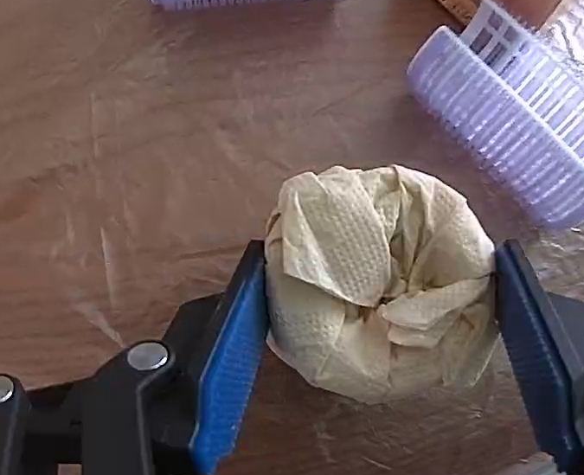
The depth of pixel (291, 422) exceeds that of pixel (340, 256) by 3.1 centimetres.
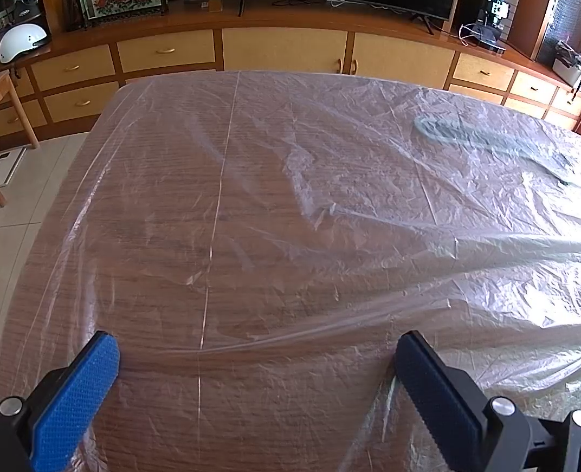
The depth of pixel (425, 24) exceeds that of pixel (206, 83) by 113.6 centimetres.
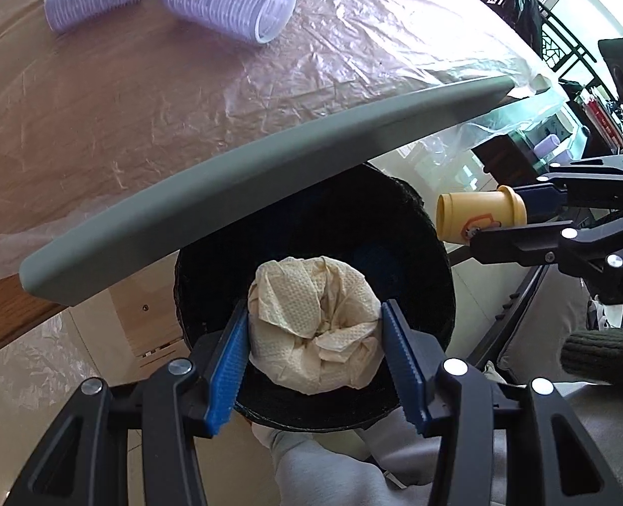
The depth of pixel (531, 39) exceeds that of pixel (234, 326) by 109.7 centimetres.
